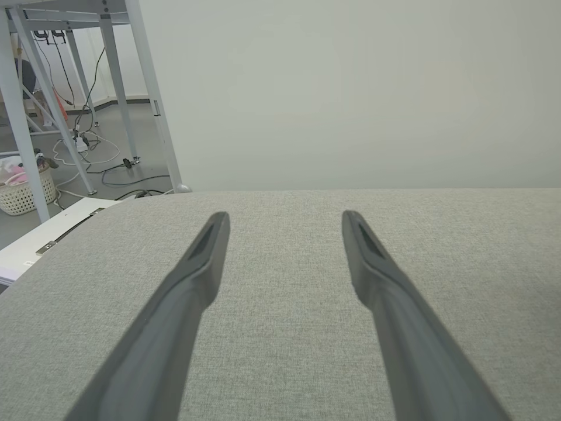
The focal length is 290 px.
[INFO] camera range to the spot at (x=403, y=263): 0.281 meters
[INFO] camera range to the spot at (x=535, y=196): 0.394 meters
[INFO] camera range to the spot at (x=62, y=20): 1.097 meters
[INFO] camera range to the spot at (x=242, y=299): 0.255 meters
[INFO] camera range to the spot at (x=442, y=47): 0.491 meters
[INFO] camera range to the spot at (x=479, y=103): 0.537 meters
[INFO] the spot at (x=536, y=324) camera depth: 0.218 meters
